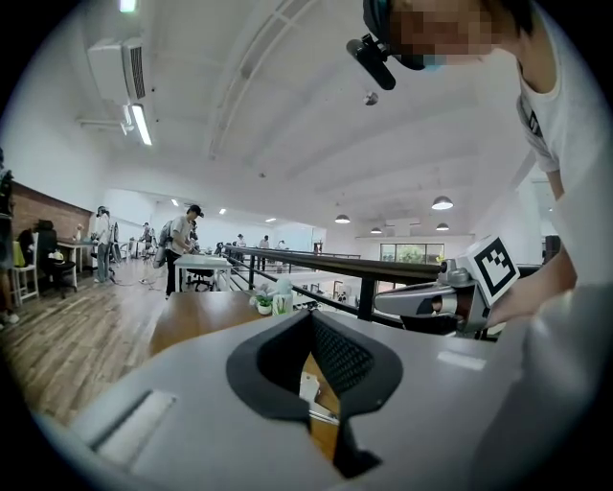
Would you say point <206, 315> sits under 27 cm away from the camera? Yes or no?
no
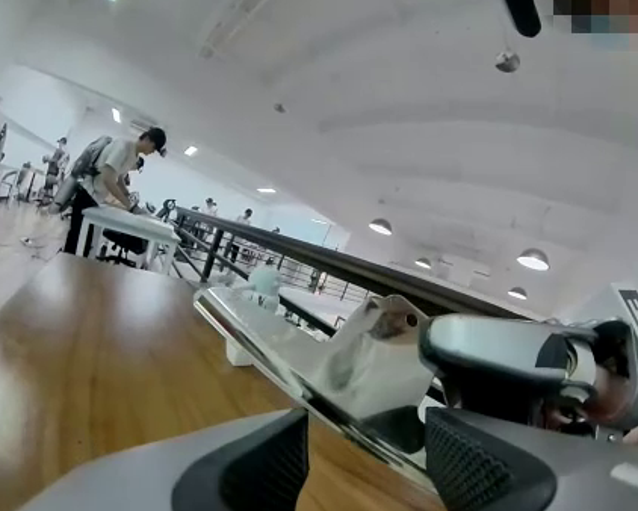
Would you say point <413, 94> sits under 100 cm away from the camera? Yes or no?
no
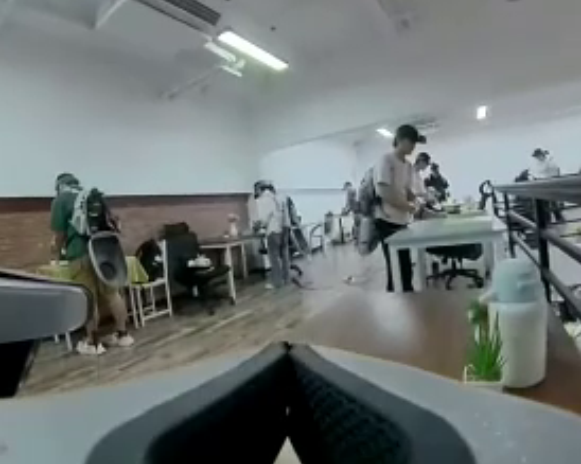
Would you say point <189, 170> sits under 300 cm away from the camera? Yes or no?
no
